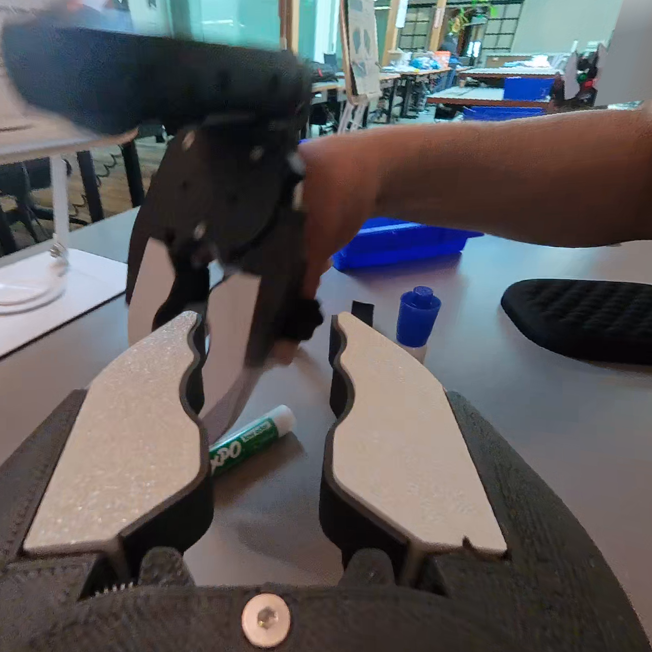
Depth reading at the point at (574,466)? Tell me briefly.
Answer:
Depth: 0.279 m.
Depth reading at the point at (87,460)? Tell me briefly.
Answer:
Depth: 0.068 m.
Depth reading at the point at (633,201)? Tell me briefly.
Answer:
Depth: 0.308 m.
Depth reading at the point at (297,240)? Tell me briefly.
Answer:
Depth: 0.171 m.
